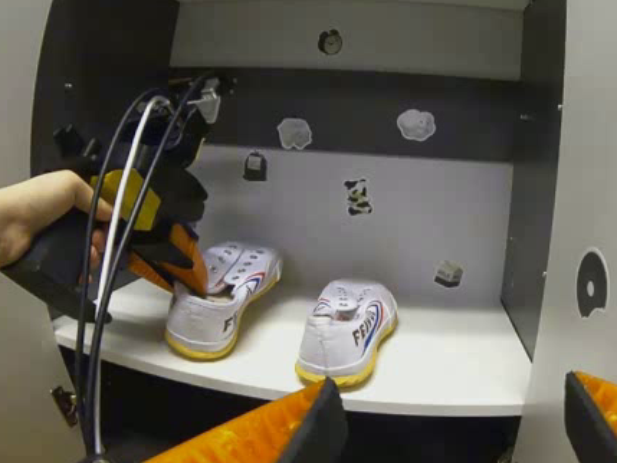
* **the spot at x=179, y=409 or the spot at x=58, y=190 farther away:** spot at x=179, y=409
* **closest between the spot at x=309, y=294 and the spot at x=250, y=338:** spot at x=250, y=338
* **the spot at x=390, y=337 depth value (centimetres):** 49.2
